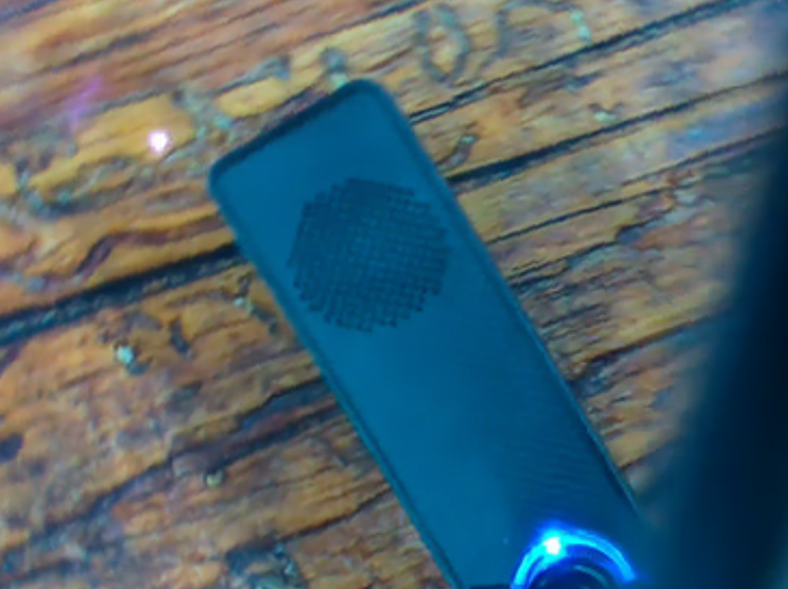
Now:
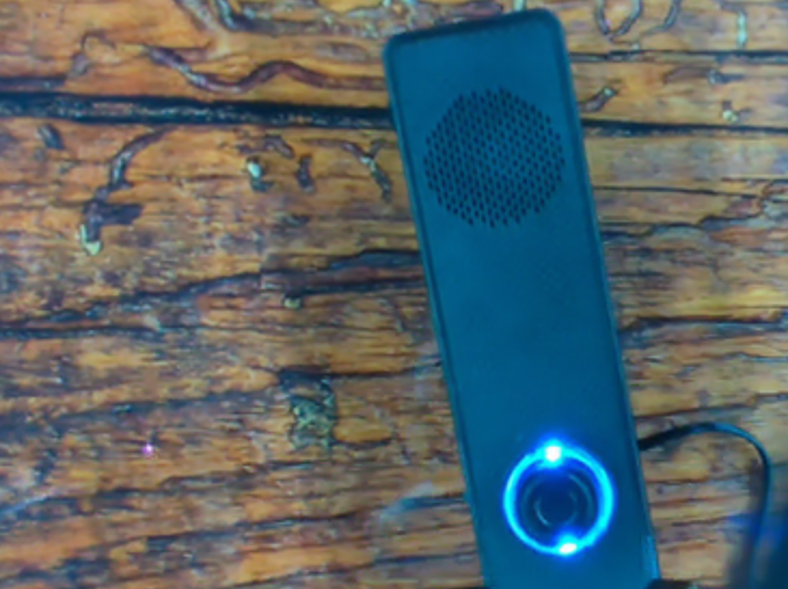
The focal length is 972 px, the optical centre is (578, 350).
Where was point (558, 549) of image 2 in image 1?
out of view
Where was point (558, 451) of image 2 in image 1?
[557, 542]
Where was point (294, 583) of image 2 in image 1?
out of view
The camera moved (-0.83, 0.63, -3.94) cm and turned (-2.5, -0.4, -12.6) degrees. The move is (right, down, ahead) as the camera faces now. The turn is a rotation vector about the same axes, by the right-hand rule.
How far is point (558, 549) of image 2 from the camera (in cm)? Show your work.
Match in image 1: out of view, so can't triangulate
Depth ≈ 32.0 cm
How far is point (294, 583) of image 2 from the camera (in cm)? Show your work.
Match in image 1: out of view, so can't triangulate
Depth ≈ 36.8 cm
